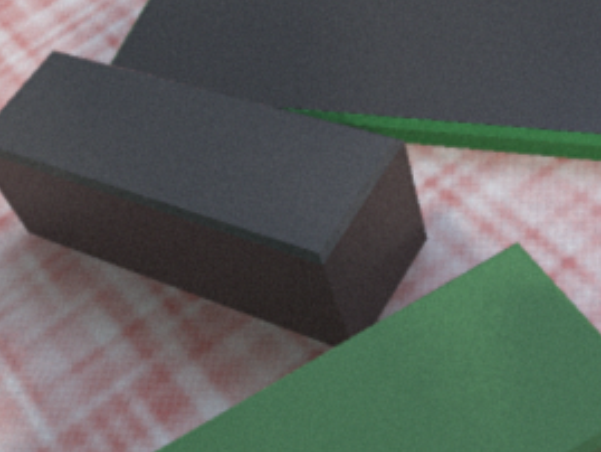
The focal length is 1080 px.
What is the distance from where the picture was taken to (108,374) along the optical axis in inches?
9.45

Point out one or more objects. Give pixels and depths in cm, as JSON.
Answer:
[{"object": "phone", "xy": [439, 32], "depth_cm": 27.3}, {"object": "block", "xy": [211, 193], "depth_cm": 22.0}]

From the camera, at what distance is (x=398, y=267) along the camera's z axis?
0.761ft

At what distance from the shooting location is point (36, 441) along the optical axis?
23.3 cm

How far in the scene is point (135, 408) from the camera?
0.763 feet

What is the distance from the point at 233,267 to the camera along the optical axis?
0.736 feet
